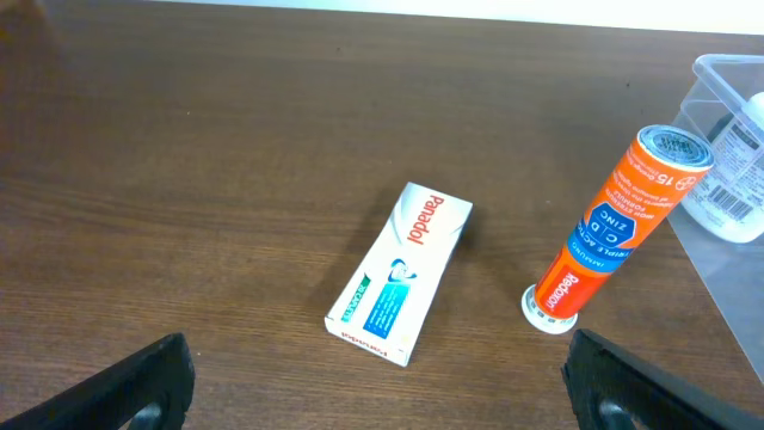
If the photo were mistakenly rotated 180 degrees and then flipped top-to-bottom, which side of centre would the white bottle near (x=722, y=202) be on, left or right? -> Left
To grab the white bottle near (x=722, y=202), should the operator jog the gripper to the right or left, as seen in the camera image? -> Right
